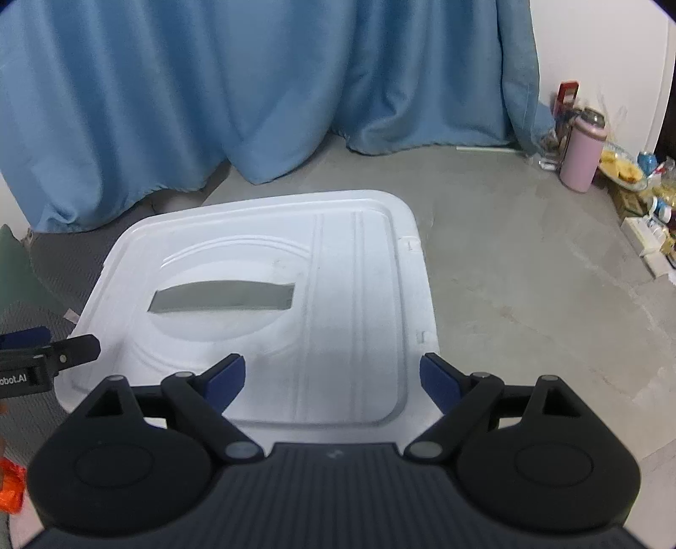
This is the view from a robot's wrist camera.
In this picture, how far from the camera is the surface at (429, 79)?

roughly 56.0 cm

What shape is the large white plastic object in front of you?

It is roughly rectangular with rounded corners.

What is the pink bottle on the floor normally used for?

Holding drinks

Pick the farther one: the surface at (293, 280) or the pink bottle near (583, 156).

the pink bottle near (583, 156)

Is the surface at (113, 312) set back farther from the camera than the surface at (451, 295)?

nope

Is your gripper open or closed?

My gripper is open, with a wide gap between its two fingers.

